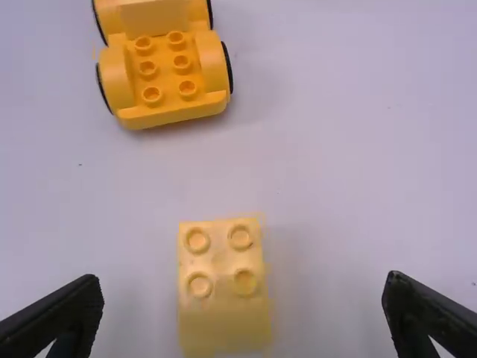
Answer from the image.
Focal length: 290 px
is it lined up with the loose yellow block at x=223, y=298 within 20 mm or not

yep

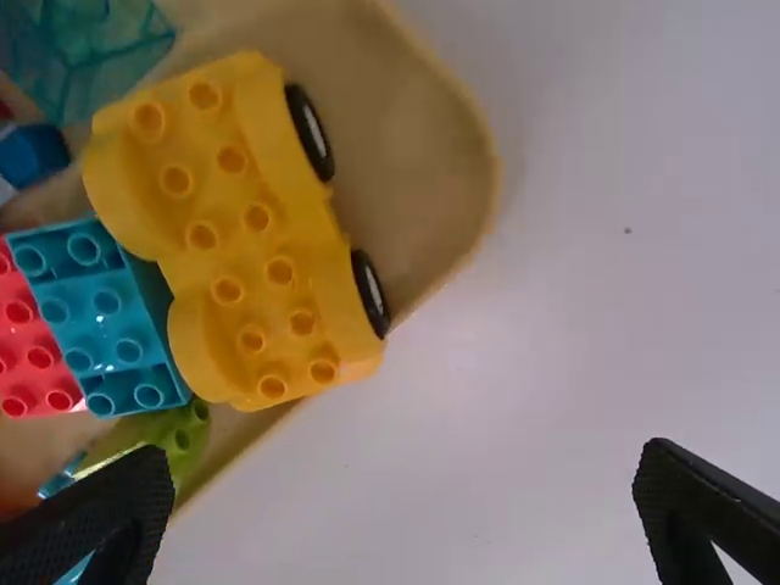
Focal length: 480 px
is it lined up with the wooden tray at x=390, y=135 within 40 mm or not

nope

